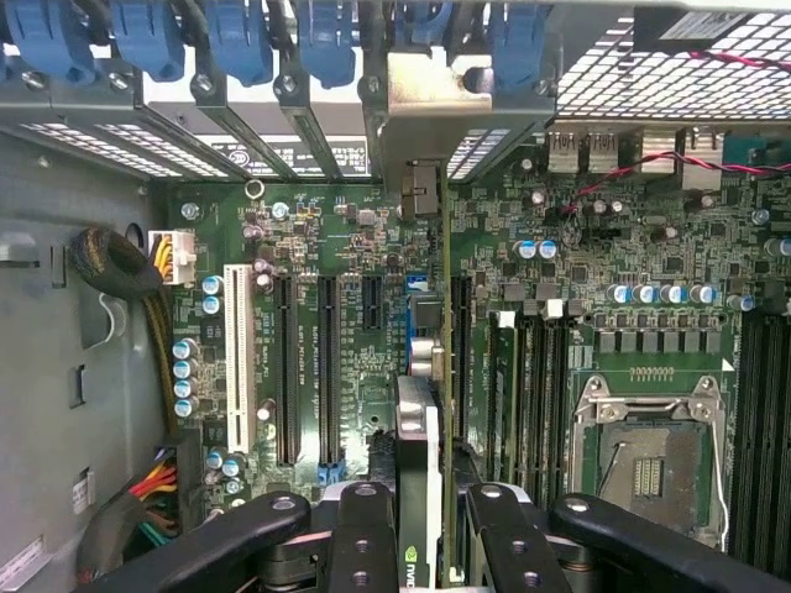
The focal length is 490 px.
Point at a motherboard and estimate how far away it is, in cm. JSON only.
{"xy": [600, 303], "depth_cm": 23.3}
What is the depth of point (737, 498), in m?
0.240
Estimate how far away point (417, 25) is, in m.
0.108
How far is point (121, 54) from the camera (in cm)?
10.5
